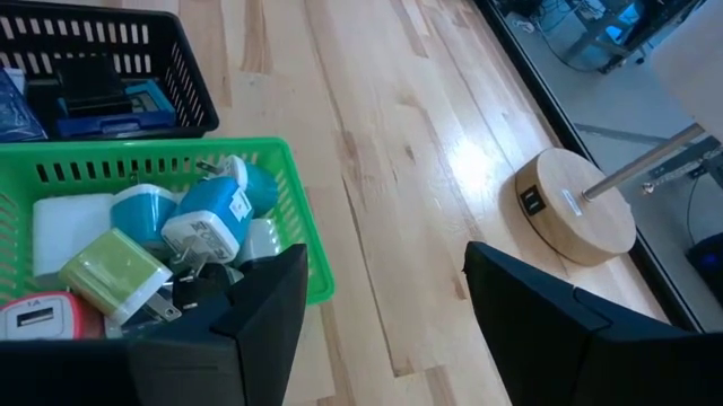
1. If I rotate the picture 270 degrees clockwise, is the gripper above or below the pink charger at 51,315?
above
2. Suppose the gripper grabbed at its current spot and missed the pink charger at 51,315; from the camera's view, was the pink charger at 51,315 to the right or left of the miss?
left
